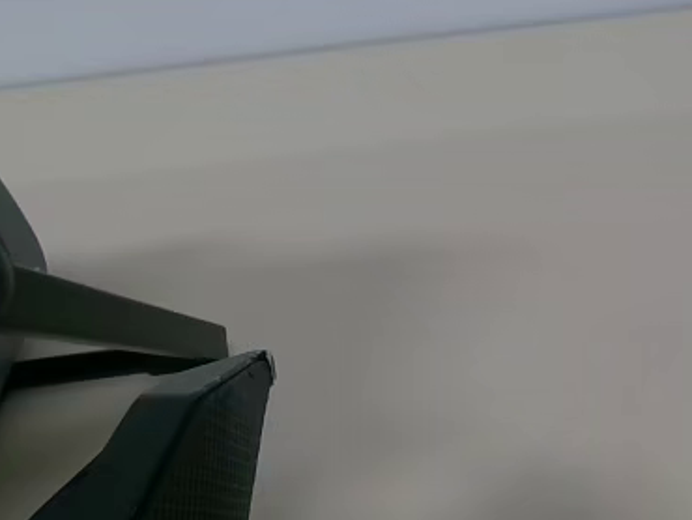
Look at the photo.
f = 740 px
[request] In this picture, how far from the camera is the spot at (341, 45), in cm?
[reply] 48.6 cm, roughly.
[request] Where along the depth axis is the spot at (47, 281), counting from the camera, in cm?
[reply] Maybe 13.0 cm.
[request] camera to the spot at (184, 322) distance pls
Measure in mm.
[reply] That's 186 mm.
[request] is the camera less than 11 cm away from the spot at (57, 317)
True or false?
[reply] false
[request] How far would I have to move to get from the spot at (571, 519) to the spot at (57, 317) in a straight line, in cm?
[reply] Looks like 10.4 cm.
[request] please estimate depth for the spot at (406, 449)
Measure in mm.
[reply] The camera is 166 mm from the spot at (406, 449).
